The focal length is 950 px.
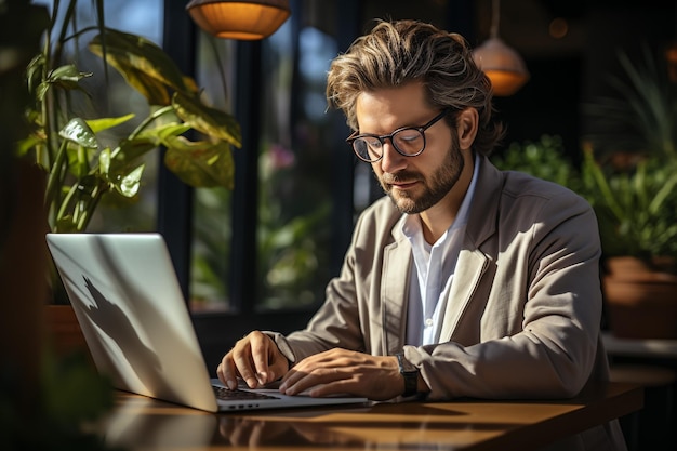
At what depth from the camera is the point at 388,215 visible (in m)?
2.55

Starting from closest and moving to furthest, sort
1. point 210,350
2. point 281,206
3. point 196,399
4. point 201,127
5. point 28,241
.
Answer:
point 28,241
point 196,399
point 201,127
point 210,350
point 281,206

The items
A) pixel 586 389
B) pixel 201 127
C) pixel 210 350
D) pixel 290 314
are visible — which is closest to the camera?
pixel 586 389

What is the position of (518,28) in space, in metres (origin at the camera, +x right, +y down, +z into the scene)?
(2.10, -2.29, 11.11)

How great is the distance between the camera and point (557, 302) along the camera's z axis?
202 cm

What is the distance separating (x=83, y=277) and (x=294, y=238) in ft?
14.2

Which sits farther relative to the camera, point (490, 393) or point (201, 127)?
point (201, 127)

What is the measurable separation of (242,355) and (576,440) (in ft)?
2.37

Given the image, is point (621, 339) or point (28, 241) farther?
point (621, 339)

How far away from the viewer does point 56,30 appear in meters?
3.94

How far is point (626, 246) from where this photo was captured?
433 centimetres

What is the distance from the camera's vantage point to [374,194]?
5449 mm

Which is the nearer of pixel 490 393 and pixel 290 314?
pixel 490 393

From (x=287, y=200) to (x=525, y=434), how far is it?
481 centimetres

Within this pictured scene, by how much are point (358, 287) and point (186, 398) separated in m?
0.91

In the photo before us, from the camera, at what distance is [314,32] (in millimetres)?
5973

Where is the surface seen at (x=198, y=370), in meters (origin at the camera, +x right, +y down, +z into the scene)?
(-0.23, 0.23, 1.54)

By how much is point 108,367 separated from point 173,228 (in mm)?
2052

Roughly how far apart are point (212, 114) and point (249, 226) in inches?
80.3

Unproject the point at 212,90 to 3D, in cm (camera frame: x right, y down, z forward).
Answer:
(-76, -81, 575)

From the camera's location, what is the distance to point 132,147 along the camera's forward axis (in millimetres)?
2385

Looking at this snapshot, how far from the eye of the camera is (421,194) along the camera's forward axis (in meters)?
2.31

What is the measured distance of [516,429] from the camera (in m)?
1.50
